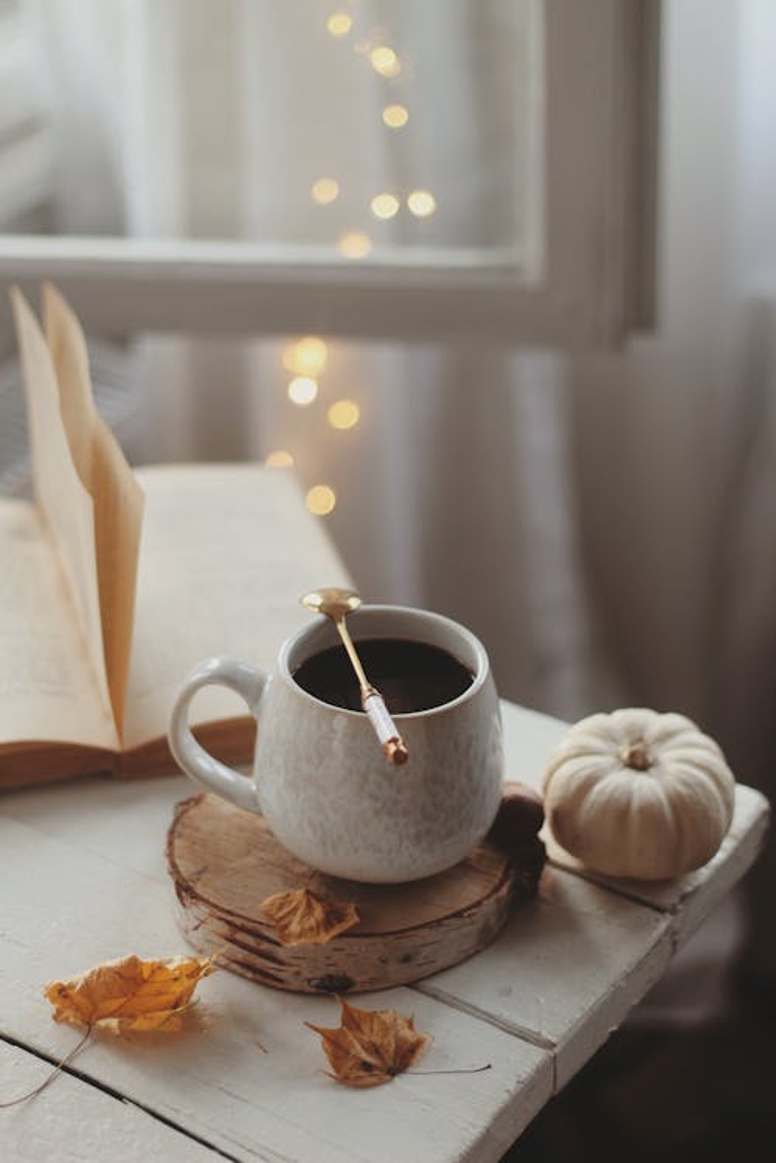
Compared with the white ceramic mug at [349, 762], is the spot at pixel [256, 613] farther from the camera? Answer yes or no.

yes

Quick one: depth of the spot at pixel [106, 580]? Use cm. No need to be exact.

99 cm

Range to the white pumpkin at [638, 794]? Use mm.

937 mm

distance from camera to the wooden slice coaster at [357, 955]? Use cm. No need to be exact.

89 cm

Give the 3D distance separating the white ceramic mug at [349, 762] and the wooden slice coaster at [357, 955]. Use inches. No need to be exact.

3 in

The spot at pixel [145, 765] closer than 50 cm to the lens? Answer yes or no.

no

